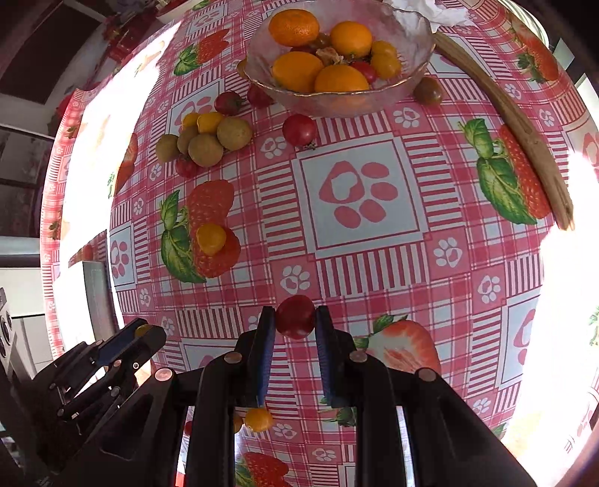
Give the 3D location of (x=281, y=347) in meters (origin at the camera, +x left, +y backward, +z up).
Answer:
(0.008, -0.147, -0.062)

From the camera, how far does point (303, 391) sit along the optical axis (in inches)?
5.58

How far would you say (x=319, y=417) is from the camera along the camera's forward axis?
0.138 meters

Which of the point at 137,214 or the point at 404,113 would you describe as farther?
the point at 137,214

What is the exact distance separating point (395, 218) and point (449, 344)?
0.287ft

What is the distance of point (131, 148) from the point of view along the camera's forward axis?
209 mm

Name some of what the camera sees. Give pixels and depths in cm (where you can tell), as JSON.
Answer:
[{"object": "single yellow fruit", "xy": [210, 239], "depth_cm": 14.7}, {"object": "dark red tomato", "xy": [295, 317], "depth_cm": 11.2}, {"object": "wooden stick", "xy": [517, 124]}, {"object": "glass bowl", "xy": [412, 38]}]

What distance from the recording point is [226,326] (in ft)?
0.526

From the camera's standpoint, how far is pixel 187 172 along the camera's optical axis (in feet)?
0.533

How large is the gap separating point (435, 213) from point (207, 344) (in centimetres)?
18.8

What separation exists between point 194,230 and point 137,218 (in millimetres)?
88

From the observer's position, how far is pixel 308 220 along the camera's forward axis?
0.143m

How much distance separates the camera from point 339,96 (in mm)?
90

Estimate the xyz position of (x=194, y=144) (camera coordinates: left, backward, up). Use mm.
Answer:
(74, -145, 82)

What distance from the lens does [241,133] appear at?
140 millimetres

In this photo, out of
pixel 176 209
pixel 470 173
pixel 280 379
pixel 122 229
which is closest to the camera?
pixel 470 173

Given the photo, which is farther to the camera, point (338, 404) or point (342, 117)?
point (342, 117)

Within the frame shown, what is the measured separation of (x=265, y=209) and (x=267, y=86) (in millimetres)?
80
